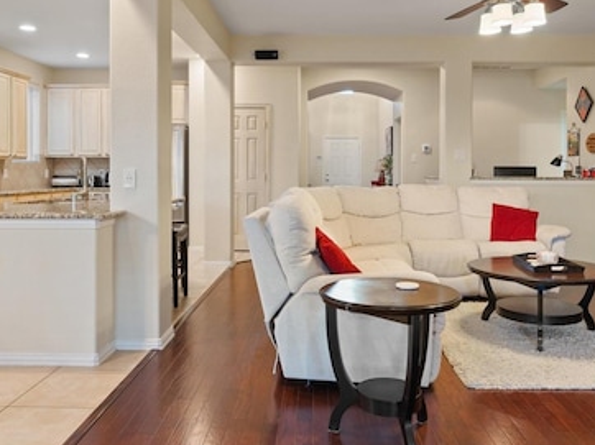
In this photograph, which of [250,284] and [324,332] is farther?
[250,284]

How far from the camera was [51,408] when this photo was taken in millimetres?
2805

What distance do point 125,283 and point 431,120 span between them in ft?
20.8

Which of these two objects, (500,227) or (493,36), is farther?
(493,36)

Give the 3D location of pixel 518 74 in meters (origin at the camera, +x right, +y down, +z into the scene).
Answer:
(4.00, -2.69, 9.80)

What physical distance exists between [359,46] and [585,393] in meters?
4.54

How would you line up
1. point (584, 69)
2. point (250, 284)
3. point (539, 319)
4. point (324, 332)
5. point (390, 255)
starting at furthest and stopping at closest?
point (584, 69), point (250, 284), point (390, 255), point (539, 319), point (324, 332)

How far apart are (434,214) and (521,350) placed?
78.9 inches

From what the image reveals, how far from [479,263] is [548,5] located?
1.88 m

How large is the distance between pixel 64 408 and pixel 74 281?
0.78 m

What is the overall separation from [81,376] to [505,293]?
325cm

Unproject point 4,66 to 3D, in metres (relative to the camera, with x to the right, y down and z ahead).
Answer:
(-3.58, -1.92, 6.66)

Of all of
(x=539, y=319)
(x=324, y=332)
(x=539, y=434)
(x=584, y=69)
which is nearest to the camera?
(x=539, y=434)

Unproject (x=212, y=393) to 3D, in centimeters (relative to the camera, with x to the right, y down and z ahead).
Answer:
(-44, 89, 300)

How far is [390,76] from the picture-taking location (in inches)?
339

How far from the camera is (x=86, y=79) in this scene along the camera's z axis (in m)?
7.81

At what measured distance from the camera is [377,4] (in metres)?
5.06

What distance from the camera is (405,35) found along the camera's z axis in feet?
20.4

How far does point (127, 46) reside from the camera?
3.50 meters

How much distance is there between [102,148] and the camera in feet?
24.9

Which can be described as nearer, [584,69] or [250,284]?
[250,284]

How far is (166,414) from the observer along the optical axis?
2.74m

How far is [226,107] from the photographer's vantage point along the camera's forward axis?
21.1ft
